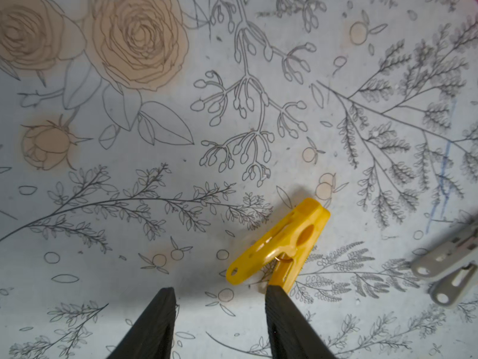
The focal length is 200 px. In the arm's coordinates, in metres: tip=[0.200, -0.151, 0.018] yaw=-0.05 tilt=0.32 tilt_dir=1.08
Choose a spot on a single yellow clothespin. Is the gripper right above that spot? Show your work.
Single yellow clothespin: at (285, 242)
Going straight down, the gripper lands at: (213, 281)
Gap right in the picture ≈ 0.031 m
Gap up in the picture ≈ 0.024 m
Picture right, in the arm's axes = (cos(yaw), sin(yaw)) = (cos(-0.05), sin(-0.05)) = (0.999, -0.050)
Picture up, in the arm's axes = (-sin(yaw), cos(yaw)) = (0.050, 0.999)
Move = gap right · picture right + gap up · picture up = 0.031 · (0.999, -0.050) + 0.024 · (0.050, 0.999) = (0.032, 0.022) m
New position = tip + move = (0.200, -0.151) + (0.032, 0.022) = (0.232, -0.129) m
Distance to move = √(0.032² + 0.022²) = 0.039 m
Lined up (within 0.02 m)? 0.039 ≥ 0.02, so no
